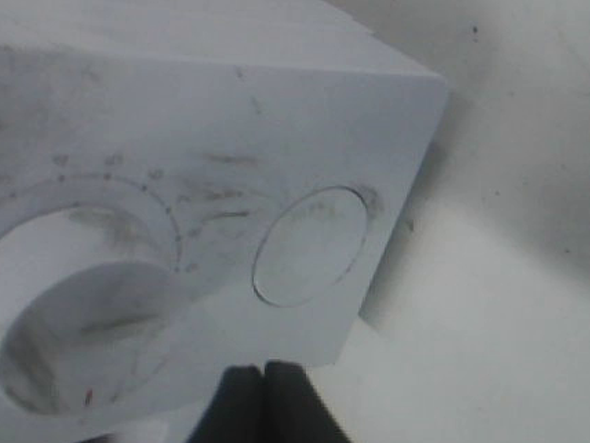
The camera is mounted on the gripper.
Question: What is the Euclidean distance between the smaller round button at (313, 243) and the large dial at (72, 307)?
Answer: The smaller round button at (313, 243) and the large dial at (72, 307) sit about 70 mm from each other.

Question: depth from camera for the smaller round button at (313, 243)
Answer: Looking through the camera, the smaller round button at (313, 243) is about 168 mm away.

Question: Quick check: how far is the surface at (321, 119) from the surface at (379, 283)?
Answer: Measured in 3D, the distance from the surface at (321, 119) to the surface at (379, 283) is 83 mm.

Question: What depth would a depth sensor at the camera report for the large dial at (72, 307)?
Answer: The large dial at (72, 307) appears at a camera distance of 112 mm.

Question: From this vantage point, how far off is the surface at (379, 283)?
Answer: The camera depth at the surface at (379, 283) is 217 mm.

Question: How far does the camera sit from the surface at (495, 130)?
Answer: Relative to the camera, the surface at (495, 130) sits at a depth of 182 mm.

